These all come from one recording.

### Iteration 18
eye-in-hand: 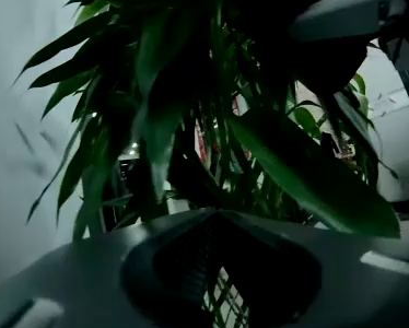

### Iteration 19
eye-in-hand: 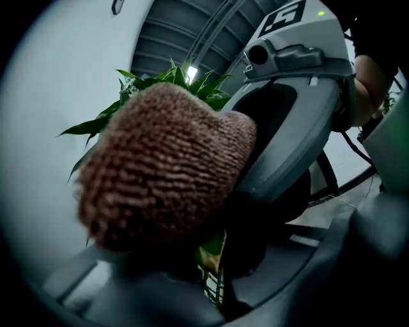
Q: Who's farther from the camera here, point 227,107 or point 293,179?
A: point 227,107
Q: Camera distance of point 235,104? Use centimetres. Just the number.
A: 9.9
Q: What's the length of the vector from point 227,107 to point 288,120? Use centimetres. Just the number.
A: 7.8
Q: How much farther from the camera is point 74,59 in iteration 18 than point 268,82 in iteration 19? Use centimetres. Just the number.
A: 8.3
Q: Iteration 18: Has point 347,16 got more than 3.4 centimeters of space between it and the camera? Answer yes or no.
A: yes
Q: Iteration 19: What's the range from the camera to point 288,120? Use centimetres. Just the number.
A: 4.7
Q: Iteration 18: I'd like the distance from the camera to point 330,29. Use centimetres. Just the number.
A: 7.2
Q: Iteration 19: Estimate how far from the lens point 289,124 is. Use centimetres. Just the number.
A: 4.5
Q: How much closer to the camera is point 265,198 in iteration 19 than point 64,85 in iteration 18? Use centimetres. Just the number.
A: 14.3
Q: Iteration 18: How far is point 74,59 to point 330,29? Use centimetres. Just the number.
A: 27.8
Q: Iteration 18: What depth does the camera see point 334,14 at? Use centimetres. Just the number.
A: 6.1
